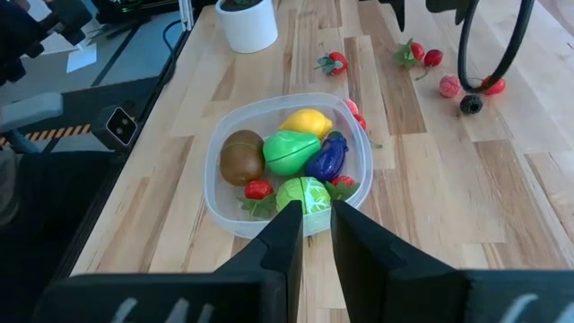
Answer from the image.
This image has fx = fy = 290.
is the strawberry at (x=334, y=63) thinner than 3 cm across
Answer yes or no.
No.
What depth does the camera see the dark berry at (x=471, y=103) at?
Approximately 34.1 cm.
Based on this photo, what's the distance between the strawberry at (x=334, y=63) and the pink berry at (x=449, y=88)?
roughly 15.8 cm
